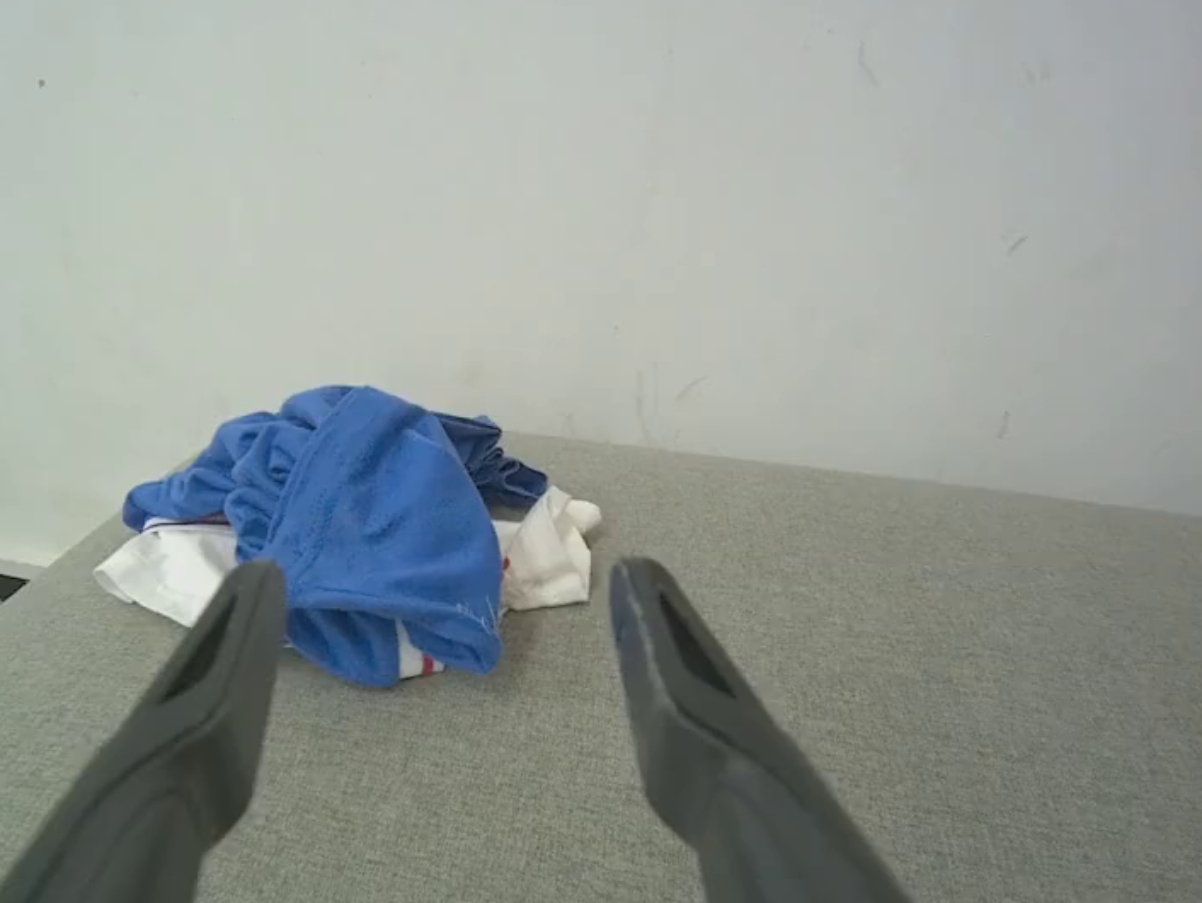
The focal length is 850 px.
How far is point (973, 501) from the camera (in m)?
0.470
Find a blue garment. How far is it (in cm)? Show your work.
Location: (351, 481)
Edge pixels: (294, 644), (365, 386)
Apparent size = sqrt((365 - 294)^2 + (644 - 386)^2) = 268 px
True size: about 10.7 cm
Depth = focal length * true size / apparent size = 850 * 10.7 / 268 = 33.9 cm
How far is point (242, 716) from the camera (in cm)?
8.1
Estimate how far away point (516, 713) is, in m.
0.314
